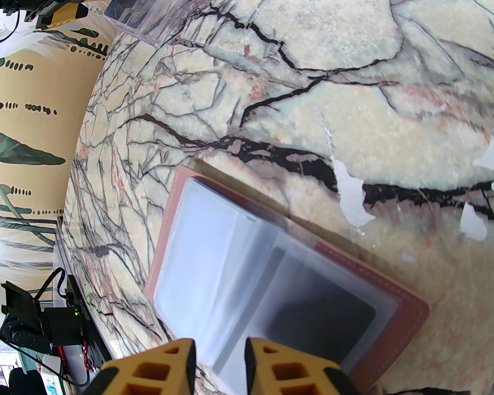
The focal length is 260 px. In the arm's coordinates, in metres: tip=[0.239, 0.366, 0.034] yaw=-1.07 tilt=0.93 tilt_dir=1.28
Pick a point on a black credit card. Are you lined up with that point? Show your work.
Black credit card: at (320, 313)
Going straight down, the gripper lands at: (262, 314)
Offset right in the image ≈ 0.027 m
Offset up in the image ≈ 0.004 m
Image right, in the arm's axes = (cos(yaw), sin(yaw)) = (cos(-1.07), sin(-1.07)) = (0.480, -0.877)
Image up, in the arm's axes = (-sin(yaw), cos(yaw)) = (0.877, 0.480)
Move = offset right × image right + offset up × image up = 0.027 × (0.480, -0.877) + 0.004 × (0.877, 0.480) = (0.016, -0.022) m
Goal = tip + move = (0.239, 0.366) + (0.016, -0.022) = (0.255, 0.344) m
Distance to move = √(0.016² + (-0.022)²) = 0.027 m
Lined up (within 0.02 m)? 0.027 ≥ 0.02, so no
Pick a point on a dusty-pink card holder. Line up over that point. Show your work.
Dusty-pink card holder: at (401, 305)
Going straight down, the gripper lands at: (262, 314)
Offset right in the image ≈ 0.060 m
Offset up in the image ≈ 0.008 m
Image right, in the arm's axes = (cos(yaw), sin(yaw)) = (cos(-1.07), sin(-1.07)) = (0.480, -0.877)
Image up, in the arm's axes = (-sin(yaw), cos(yaw)) = (0.877, 0.480)
Move = offset right × image right + offset up × image up = 0.060 × (0.480, -0.877) + 0.008 × (0.877, 0.480) = (0.036, -0.049) m
Goal = tip + move = (0.239, 0.366) + (0.036, -0.049) = (0.275, 0.317) m
Distance to move = √(0.036² + (-0.049)²) = 0.061 m
Lined up before moving (within 0.02 m)? 0.061 ≥ 0.02, so no
